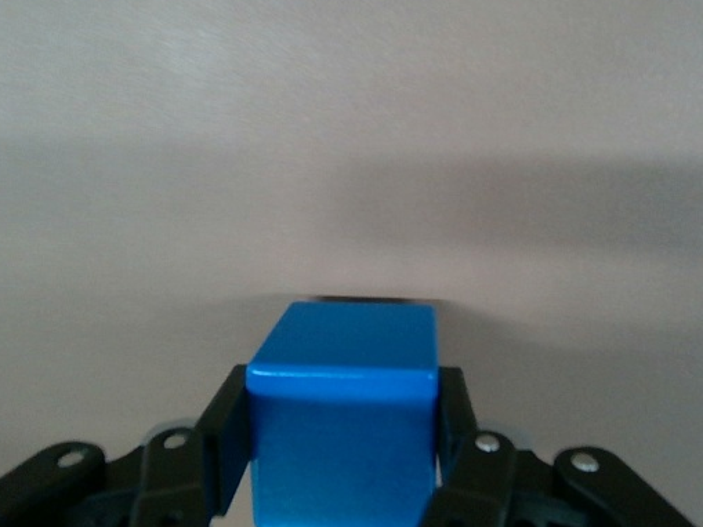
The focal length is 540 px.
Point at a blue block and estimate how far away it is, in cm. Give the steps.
Pixel: (344, 373)
Edges: (252, 416), (434, 416)
Size in the image = 434 - 252 = 182 px
Physical size ≈ 4.7 cm
Distance from the camera = focal length × physical size / size in the image = 540 × 4.7 / 182 = 13.9 cm
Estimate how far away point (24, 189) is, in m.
0.195
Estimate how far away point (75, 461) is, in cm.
10.6
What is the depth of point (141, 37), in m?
0.182
